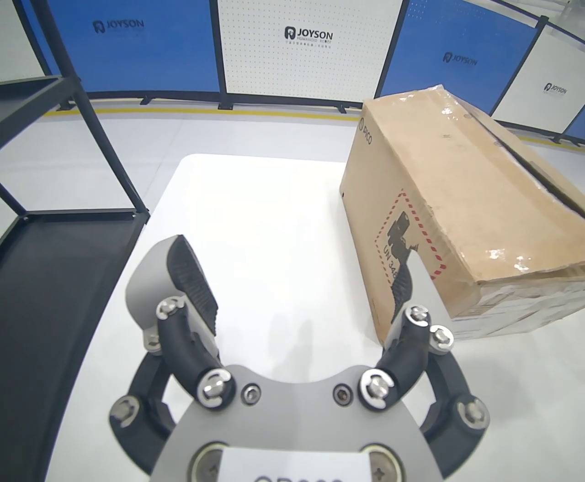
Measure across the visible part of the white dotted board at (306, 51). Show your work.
Physical size ≈ 144.3 cm
Edges: (222, 51), (387, 51)
Size in pixels = 387 − 222 = 165 px
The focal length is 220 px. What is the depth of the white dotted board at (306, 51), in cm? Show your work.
Depth = focal length × physical size ÷ size in pixels = 220 × 144.3 ÷ 165 = 192.4 cm
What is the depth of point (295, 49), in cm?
181.0
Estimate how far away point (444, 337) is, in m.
0.077
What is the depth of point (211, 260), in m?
0.323
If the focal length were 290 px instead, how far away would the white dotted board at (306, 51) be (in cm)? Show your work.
Depth = focal length × physical size ÷ size in pixels = 290 × 144.3 ÷ 165 = 253.6 cm
